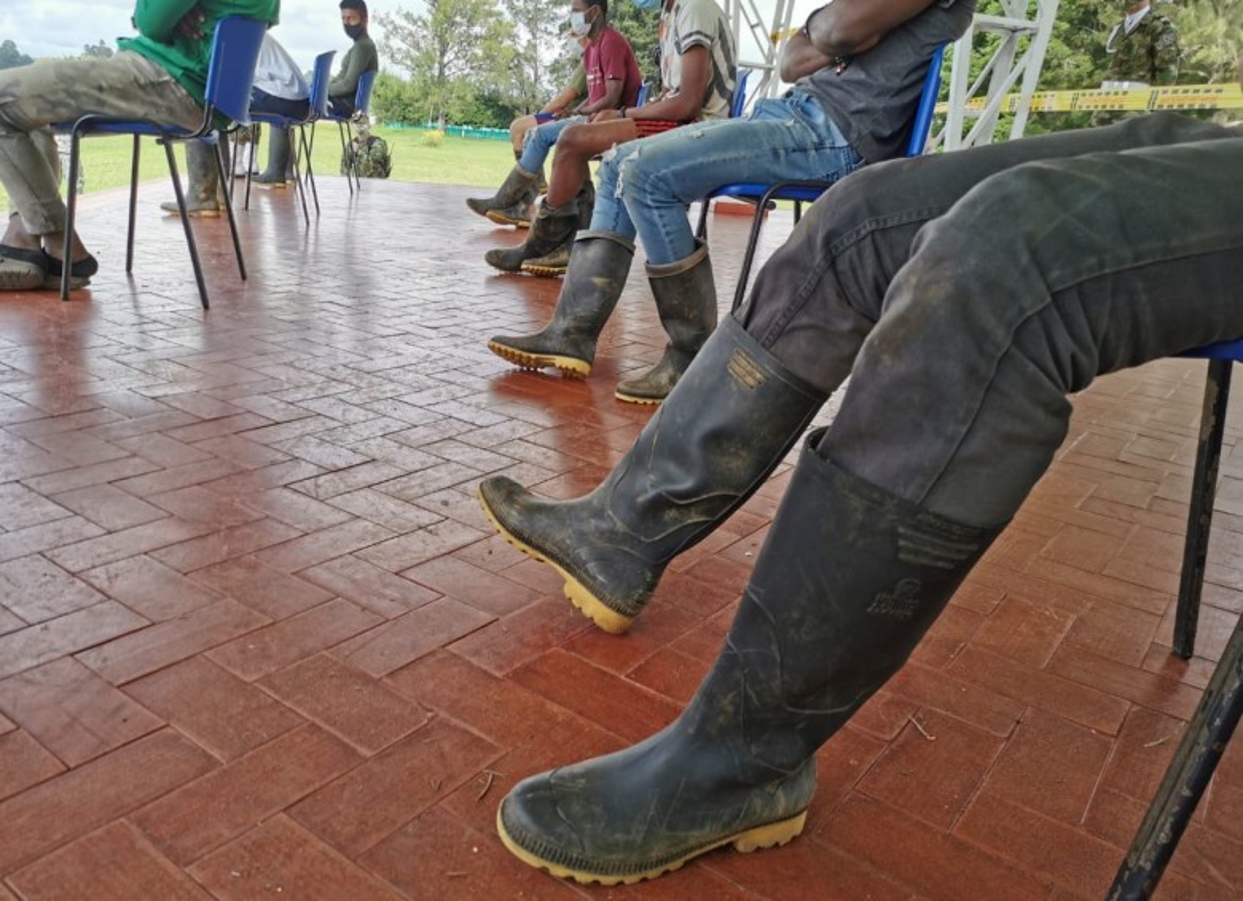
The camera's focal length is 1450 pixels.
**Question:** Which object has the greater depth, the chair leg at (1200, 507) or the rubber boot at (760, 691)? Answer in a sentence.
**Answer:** Of the two, the chair leg at (1200, 507) and the rubber boot at (760, 691), the farther is the chair leg.

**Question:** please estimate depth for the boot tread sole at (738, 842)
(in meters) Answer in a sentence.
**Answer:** In camera coordinates, the boot tread sole at (738, 842) has a depth of 1.44m.

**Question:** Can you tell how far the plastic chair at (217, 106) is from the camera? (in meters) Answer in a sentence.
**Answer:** The distance from the camera to the plastic chair at (217, 106) comes out to 3.54m.

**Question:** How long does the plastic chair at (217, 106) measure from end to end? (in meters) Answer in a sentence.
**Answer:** The longest side of the plastic chair at (217, 106) is approximately 0.83m.

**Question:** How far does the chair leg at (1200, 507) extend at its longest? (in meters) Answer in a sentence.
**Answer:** End to end, the chair leg at (1200, 507) spans about 0.36m.

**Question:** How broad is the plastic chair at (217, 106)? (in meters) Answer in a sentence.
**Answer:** The real width of the plastic chair at (217, 106) is roughly 0.52m.

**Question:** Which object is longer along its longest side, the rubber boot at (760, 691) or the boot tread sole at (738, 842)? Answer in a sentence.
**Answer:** In the comparison of the rubber boot at (760, 691) and the boot tread sole at (738, 842), the larger is the rubber boot.

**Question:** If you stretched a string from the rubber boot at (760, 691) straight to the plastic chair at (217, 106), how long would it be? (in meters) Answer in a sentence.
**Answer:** As the crow flies, the rubber boot at (760, 691) to the plastic chair at (217, 106) is 2.69m.

